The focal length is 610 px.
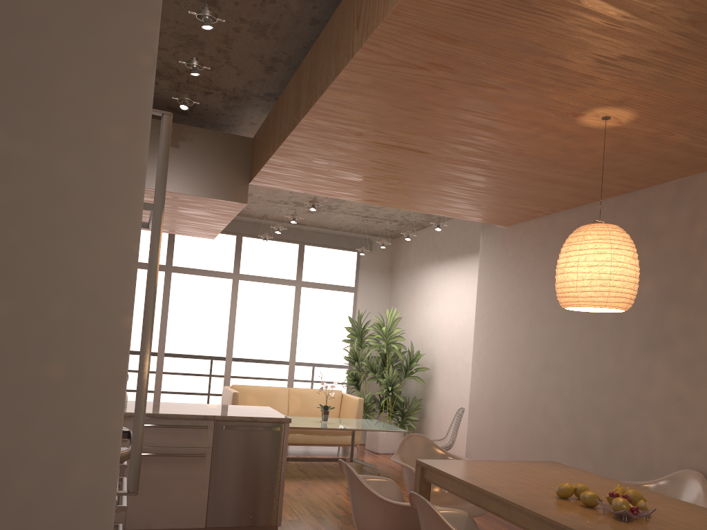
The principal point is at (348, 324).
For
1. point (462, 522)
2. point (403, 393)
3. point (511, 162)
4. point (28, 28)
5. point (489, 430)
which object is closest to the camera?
point (28, 28)

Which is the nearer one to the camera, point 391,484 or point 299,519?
point 391,484

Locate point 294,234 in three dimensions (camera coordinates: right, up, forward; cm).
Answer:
(-88, 144, 986)

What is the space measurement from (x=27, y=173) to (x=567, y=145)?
11.4 feet

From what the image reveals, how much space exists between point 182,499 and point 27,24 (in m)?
3.89

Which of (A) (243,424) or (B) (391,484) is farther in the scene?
(A) (243,424)

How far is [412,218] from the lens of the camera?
879 centimetres

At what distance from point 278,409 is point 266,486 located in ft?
13.1

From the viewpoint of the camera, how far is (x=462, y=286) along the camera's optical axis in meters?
8.18

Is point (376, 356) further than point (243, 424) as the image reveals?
Yes

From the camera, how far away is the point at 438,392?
858cm

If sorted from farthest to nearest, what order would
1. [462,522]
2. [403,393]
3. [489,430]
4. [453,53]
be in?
[403,393], [489,430], [462,522], [453,53]

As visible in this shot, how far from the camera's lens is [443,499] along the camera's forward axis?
4.40 m

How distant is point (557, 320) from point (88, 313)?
4.85m

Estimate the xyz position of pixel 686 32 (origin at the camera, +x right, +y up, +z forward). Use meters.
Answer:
(1.32, 1.14, 2.38)

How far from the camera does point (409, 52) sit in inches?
107

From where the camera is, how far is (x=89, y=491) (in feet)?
2.93

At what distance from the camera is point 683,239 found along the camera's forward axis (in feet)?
13.4

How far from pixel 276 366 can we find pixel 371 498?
6.78 meters

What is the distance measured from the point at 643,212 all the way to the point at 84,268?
4426 mm

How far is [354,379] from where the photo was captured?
31.5 ft

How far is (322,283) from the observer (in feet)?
33.0

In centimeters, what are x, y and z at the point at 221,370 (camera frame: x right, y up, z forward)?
(-198, -72, 948)
